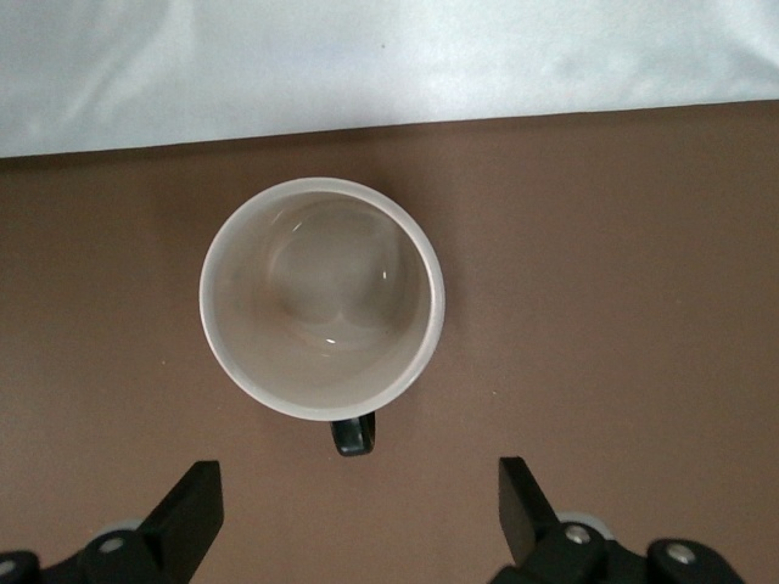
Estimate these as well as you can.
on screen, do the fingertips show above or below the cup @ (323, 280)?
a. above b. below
b
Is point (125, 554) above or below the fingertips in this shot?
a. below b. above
a
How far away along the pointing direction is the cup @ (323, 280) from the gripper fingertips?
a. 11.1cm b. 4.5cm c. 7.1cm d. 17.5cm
a
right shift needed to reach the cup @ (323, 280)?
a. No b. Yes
a
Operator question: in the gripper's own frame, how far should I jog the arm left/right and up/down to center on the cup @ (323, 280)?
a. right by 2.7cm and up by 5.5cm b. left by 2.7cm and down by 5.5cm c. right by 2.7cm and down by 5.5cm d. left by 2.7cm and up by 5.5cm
d
